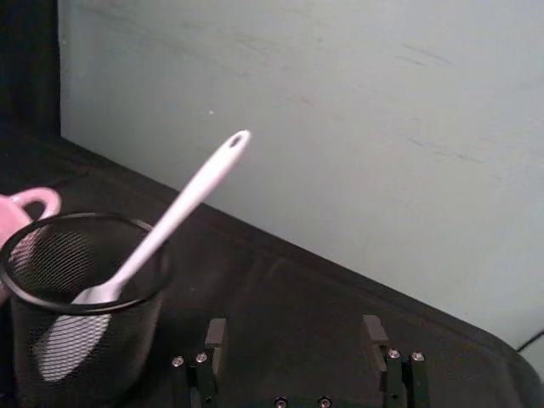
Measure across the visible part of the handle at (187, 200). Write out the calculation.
True span ~ 13.1 cm
Edge pixels: (114, 284), (248, 131)
Span in the image = sqrt((248 - 114)**2 + (284 - 131)**2) = 203 px
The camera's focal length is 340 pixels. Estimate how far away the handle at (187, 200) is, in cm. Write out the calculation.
Depth = focal length * true span / span in the image = 340 * 13.1 / 203 = 21.9 cm
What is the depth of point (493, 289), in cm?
70.6
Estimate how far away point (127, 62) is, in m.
0.757
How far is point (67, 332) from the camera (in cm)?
16.8
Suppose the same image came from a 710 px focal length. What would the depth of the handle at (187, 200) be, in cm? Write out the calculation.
Depth = focal length * true span / span in the image = 710 * 13.1 / 203 = 45.8 cm
